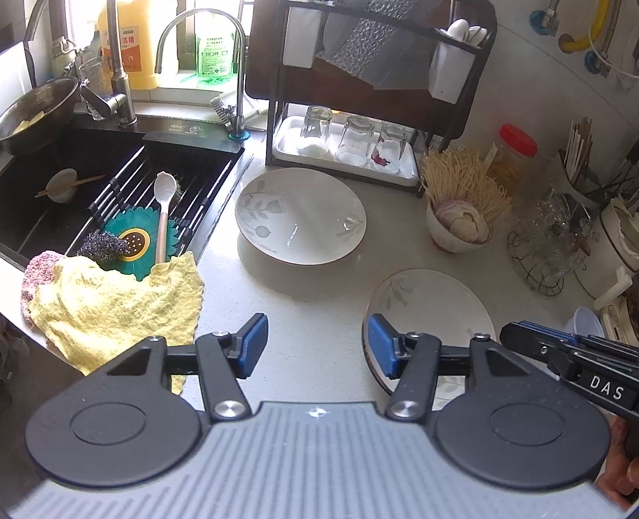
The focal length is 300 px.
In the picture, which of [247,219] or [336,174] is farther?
[336,174]

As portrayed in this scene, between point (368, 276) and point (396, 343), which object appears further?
point (368, 276)

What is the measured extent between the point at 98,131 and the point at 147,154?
0.180m

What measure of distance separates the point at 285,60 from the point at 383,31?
145mm

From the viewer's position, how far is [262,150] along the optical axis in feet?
1.758

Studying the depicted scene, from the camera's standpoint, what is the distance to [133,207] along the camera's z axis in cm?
50.2

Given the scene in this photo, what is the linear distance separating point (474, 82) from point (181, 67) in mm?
693

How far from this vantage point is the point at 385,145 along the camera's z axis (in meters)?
0.521

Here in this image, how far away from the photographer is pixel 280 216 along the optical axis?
1.434 feet

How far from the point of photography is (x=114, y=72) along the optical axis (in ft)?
1.390

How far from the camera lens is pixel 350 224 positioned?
17.05 inches

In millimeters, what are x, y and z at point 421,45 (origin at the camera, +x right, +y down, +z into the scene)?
(143, -284, 325)

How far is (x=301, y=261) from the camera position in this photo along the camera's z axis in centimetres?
39.2

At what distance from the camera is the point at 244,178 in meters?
0.480

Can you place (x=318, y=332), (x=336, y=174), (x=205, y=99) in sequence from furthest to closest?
(x=205, y=99) → (x=336, y=174) → (x=318, y=332)

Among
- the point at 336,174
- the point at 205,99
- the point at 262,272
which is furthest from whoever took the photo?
the point at 205,99

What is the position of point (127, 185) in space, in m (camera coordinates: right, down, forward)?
(-0.385, -0.131, 0.504)

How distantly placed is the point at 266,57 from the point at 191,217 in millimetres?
315

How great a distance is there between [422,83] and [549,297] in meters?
0.451

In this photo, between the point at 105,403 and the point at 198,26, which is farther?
the point at 198,26

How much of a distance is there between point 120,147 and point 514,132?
0.852m

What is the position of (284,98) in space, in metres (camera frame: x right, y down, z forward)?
(-0.062, -0.271, 0.483)

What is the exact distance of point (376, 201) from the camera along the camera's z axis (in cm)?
50.0
